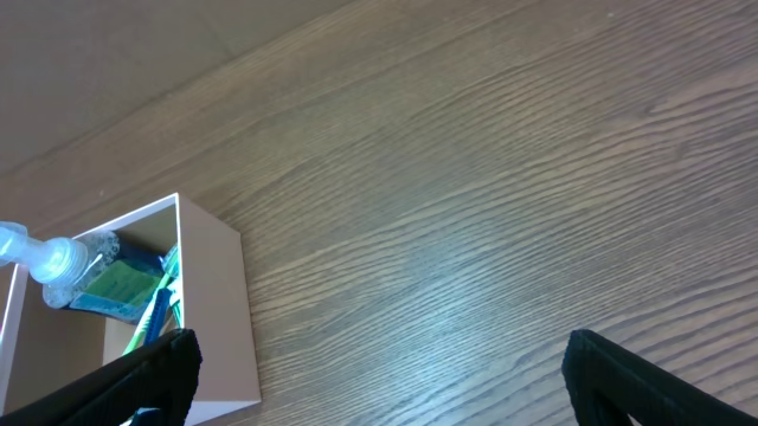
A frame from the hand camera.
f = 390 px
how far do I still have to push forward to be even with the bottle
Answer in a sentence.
Along where the gripper points, the separation between its tips and the bottle is 22.1 cm.
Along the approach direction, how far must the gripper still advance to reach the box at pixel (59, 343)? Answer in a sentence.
For the fingertips to be even with the box, the arm must advance 21.9 cm.
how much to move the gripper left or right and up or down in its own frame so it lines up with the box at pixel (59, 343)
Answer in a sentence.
The alignment correction needed for the box at pixel (59, 343) in gripper coordinates is 32.0 cm to the left and 20.9 cm down.
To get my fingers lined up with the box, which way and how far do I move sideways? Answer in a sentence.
Seen from the wrist camera, the box is offset from the fingertips by 32.0 cm to the left.
